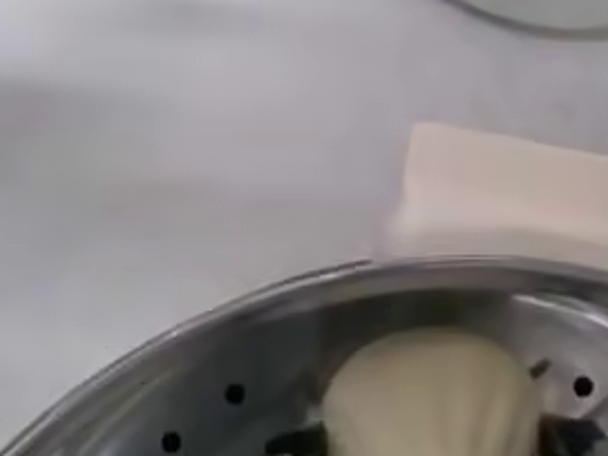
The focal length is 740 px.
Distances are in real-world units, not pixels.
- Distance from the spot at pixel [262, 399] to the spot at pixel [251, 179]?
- 156 millimetres.
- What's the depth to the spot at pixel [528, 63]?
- 384 millimetres.
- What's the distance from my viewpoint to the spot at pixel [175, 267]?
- 382 millimetres.
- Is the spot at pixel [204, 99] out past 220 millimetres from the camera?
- Yep.
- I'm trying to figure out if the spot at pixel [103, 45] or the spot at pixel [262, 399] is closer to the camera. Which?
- The spot at pixel [262, 399].
